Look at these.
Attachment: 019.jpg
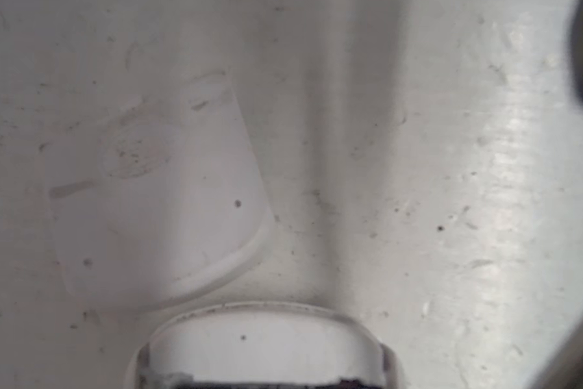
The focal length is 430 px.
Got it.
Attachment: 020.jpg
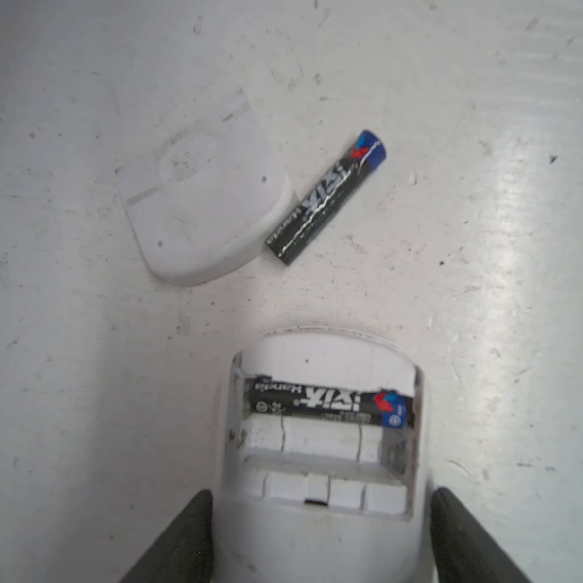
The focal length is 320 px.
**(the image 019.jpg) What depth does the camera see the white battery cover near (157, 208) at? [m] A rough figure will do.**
0.10 meters

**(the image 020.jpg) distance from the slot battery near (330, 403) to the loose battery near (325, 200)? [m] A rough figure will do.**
0.05 meters

